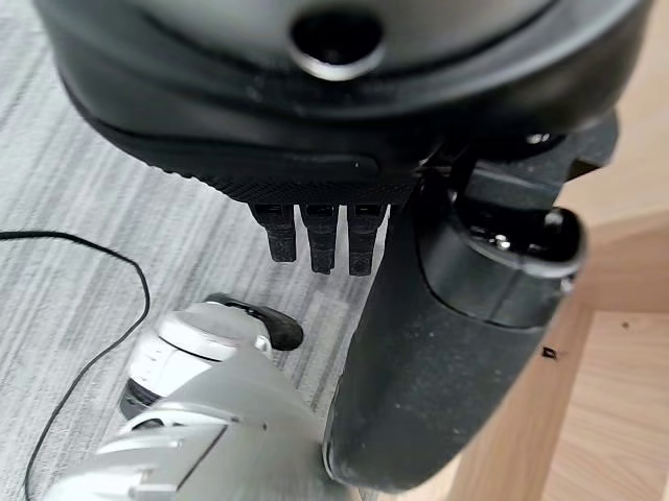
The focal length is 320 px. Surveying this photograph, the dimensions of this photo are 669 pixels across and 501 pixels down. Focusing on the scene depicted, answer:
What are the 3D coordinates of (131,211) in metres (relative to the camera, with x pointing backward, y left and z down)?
(-0.563, 0.389, -0.090)

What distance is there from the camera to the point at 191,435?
13.0 cm

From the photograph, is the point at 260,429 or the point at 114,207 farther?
the point at 114,207

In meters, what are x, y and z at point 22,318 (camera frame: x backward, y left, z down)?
(-0.516, 0.541, 0.094)

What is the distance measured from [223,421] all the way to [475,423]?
0.12 metres

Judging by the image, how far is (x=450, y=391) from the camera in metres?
0.06

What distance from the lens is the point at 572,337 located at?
631 millimetres

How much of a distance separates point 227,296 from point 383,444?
564mm

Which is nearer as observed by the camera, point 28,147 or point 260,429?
point 260,429

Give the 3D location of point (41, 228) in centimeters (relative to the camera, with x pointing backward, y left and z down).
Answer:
(-53.0, 52.0, -5.7)

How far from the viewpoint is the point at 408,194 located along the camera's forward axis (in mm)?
90

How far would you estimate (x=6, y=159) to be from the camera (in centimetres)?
52.2

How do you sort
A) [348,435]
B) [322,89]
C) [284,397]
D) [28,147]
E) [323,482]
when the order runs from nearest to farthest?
1. [322,89]
2. [348,435]
3. [323,482]
4. [284,397]
5. [28,147]

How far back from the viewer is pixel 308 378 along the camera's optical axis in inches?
22.98

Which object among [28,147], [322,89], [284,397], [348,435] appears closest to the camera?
[322,89]

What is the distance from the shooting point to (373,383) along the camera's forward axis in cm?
6.6

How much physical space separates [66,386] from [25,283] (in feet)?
0.61

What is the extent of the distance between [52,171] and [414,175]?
719 mm

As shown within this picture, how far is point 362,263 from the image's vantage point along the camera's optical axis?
0.19 m

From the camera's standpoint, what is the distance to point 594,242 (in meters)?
0.45

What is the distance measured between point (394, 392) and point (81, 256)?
0.67 meters

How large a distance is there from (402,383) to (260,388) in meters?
0.16

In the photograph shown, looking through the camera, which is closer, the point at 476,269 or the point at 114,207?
the point at 476,269
